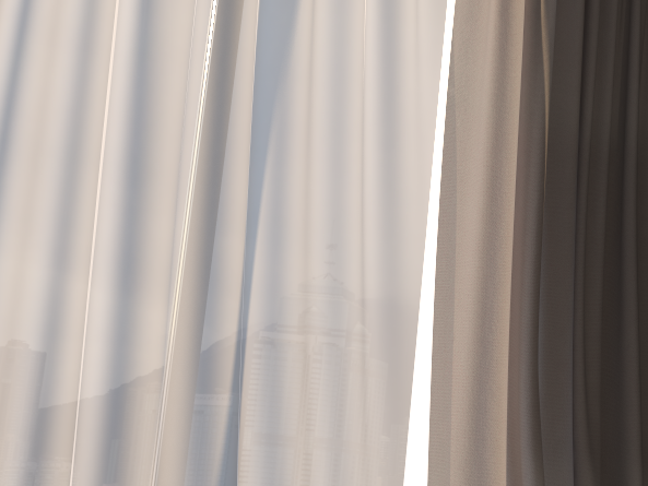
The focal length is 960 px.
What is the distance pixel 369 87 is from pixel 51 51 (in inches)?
33.7

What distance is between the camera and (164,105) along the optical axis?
2402 millimetres

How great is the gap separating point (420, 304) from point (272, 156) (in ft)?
1.93

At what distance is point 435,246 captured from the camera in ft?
9.17

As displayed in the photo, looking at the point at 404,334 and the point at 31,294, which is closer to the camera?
the point at 31,294

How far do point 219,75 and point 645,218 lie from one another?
1474 mm

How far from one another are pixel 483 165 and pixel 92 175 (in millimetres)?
1131

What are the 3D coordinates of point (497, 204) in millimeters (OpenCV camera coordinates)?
(512, -114, 2819)

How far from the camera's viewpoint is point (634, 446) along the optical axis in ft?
9.26

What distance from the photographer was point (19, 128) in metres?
2.28

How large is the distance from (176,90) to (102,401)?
2.49 ft

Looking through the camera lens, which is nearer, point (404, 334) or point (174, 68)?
point (174, 68)

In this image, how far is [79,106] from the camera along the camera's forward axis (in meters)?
2.34

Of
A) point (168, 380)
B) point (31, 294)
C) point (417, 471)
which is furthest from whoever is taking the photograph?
point (417, 471)

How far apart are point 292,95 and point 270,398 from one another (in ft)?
2.60

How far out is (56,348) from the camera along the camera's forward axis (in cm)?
227

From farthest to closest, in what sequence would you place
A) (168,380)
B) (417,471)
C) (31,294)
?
1. (417,471)
2. (168,380)
3. (31,294)

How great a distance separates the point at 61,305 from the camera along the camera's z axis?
2282 mm

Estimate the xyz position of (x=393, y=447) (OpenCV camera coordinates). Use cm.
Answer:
(19, 57, 270)

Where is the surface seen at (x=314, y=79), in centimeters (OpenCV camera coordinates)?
(-2, -45, 266)

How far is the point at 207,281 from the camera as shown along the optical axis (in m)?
2.48

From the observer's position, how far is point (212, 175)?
8.24 feet
